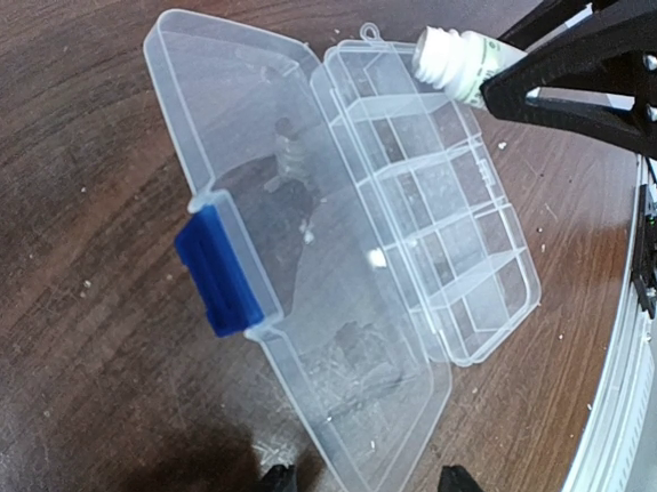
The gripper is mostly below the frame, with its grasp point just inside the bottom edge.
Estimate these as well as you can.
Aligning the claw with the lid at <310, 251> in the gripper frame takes 0.02 metres to the left and 0.05 metres up.
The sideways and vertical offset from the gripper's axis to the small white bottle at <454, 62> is 0.03 metres to the right and 0.11 metres up.
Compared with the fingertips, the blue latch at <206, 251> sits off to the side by 0.03 metres to the left.
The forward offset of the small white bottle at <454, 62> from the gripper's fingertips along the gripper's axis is 0.08 metres.
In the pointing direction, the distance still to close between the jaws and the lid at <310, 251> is 0.05 metres.
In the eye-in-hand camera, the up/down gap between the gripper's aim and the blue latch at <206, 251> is 0.06 metres up.
